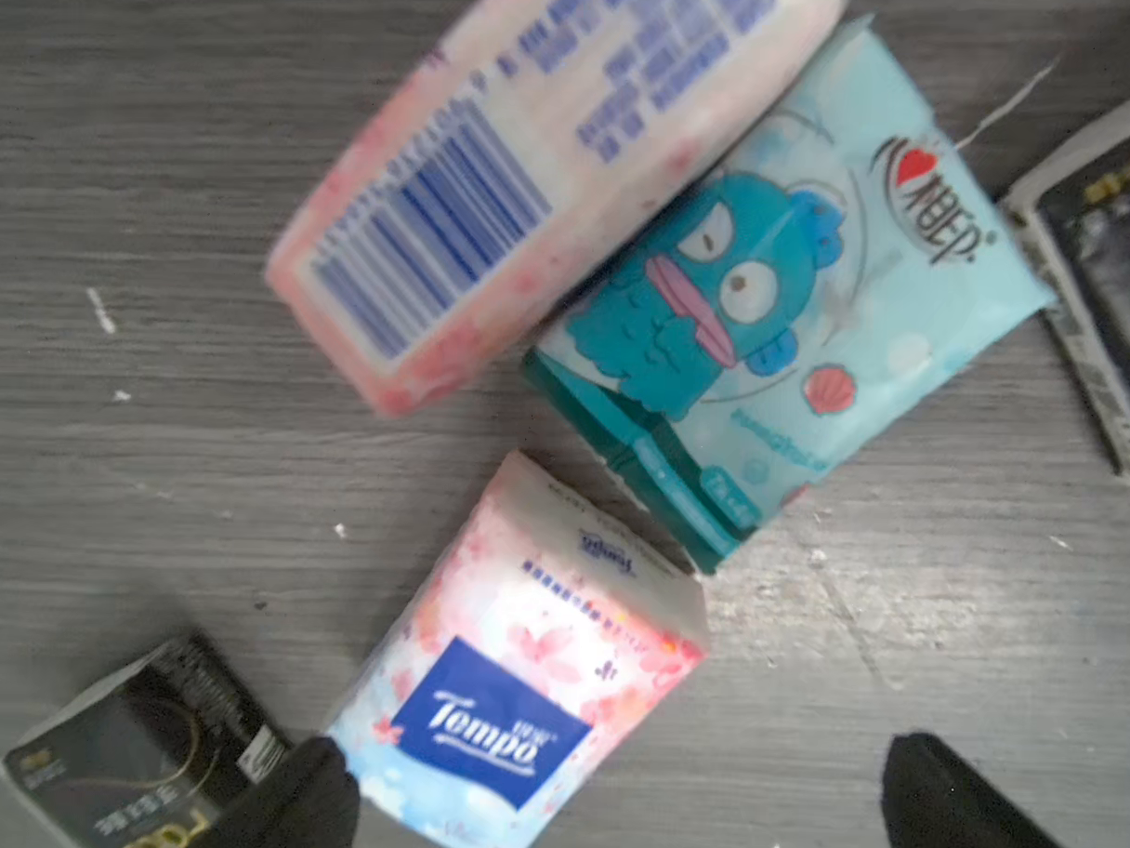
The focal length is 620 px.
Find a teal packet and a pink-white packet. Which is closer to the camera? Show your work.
Teal packet: at (761, 298), depth ≈ 9.8 cm
Pink-white packet: at (521, 704), depth ≈ 12.4 cm
Compare the depths: 9.8 < 12.4
Closer to the camera: teal packet
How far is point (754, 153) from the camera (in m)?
0.093
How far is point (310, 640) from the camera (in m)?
0.156
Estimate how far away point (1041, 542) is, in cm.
13.6
